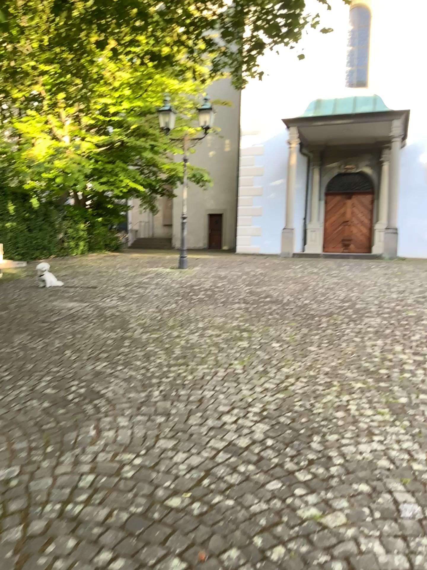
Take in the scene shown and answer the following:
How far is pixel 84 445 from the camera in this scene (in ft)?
8.08

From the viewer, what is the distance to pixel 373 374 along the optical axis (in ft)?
11.2

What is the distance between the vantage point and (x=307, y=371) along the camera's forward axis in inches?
138

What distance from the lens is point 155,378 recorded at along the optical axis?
3.42 meters

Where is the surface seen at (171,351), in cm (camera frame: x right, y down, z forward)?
(-36, 63, 407)

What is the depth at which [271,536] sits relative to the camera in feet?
5.75

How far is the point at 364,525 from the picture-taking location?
1.80m

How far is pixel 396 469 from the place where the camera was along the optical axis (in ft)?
7.10

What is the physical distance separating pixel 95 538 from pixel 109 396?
134 cm

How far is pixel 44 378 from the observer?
11.5 feet

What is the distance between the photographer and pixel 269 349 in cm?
409

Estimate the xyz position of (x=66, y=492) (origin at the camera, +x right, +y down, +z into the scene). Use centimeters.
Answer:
(-64, 94, 208)

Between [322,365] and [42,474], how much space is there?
7.26ft

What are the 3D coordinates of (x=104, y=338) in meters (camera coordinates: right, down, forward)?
(-1.06, 0.58, 4.62)

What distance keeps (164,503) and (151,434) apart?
608 millimetres

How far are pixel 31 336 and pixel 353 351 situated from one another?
3138 mm
